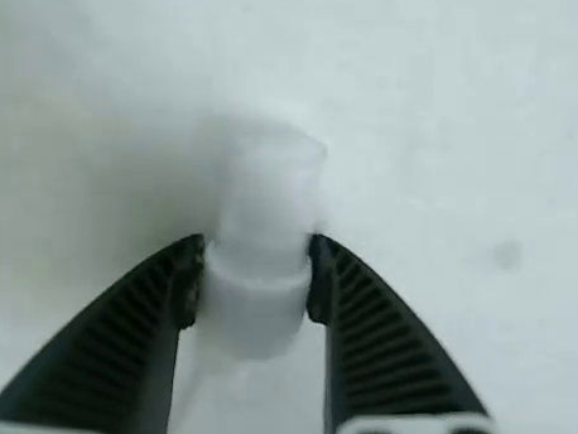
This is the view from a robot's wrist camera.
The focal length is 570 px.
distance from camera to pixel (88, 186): 12.7 centimeters
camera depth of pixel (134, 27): 10.9 centimeters
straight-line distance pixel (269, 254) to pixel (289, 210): 1.1 centimeters
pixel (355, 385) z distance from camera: 9.3 centimeters
